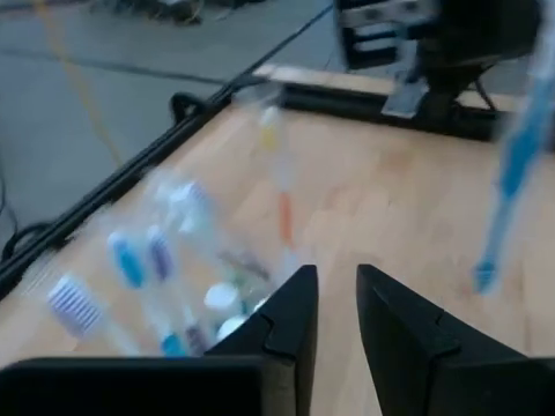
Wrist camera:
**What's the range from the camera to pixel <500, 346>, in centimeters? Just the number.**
6.0

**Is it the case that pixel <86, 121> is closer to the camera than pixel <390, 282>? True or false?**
False.

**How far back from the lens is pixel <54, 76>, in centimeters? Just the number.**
316.1

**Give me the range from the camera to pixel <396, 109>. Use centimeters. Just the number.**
59.8

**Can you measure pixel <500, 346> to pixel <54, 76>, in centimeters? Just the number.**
377.7

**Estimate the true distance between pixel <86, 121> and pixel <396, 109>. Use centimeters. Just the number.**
246.5

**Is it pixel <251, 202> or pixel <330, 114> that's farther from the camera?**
pixel <330, 114>

